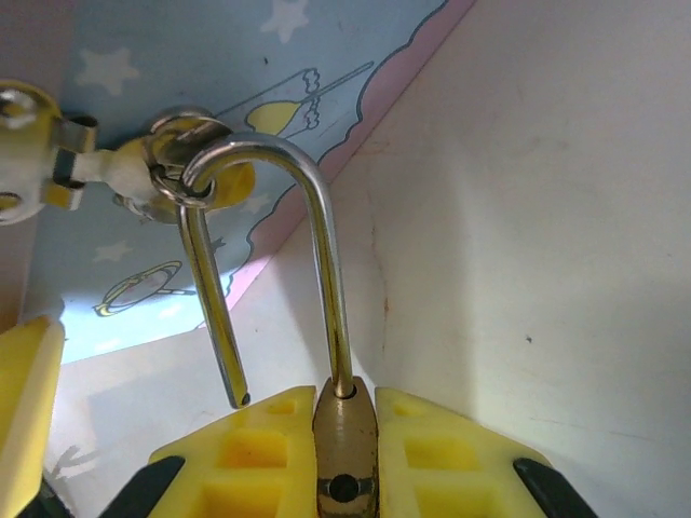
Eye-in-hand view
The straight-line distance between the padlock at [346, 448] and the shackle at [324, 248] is 36 millimetres.
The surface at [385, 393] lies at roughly 87 millimetres from the camera.
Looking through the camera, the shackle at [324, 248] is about 73 millimetres away.
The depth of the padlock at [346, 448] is 75 millimetres.
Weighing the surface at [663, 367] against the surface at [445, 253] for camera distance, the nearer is the surface at [663, 367].
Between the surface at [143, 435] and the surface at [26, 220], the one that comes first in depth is the surface at [26, 220].
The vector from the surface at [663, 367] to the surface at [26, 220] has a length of 96 millimetres.
